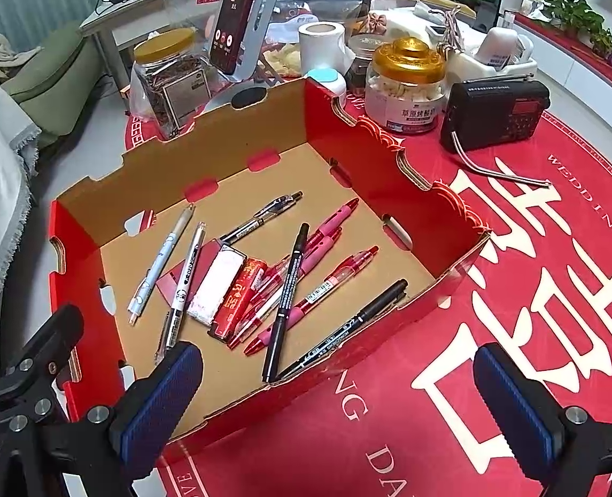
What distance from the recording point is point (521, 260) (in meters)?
0.272

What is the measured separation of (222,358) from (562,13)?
2046 millimetres

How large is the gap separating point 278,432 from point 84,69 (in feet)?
6.253

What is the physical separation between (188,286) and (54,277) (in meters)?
0.116

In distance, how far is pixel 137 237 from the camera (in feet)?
1.064

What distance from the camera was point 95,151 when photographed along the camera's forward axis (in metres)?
1.185

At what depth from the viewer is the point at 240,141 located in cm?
33.3

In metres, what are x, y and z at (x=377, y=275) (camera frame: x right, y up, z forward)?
(0.060, -0.023, 0.276)

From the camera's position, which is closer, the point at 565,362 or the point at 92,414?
the point at 92,414

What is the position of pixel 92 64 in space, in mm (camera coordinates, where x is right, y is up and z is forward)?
(-1234, 1022, 1360)

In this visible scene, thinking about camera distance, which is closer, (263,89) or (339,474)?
(339,474)

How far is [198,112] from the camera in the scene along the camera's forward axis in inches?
17.71

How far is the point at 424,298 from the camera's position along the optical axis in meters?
0.193

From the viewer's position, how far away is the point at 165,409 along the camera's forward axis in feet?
0.276

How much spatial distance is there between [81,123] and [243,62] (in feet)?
5.162

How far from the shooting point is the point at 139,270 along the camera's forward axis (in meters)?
0.301

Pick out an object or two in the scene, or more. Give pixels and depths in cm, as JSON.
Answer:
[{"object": "cardboard box", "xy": [441, 226], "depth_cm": 23.0}]

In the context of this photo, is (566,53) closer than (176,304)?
No
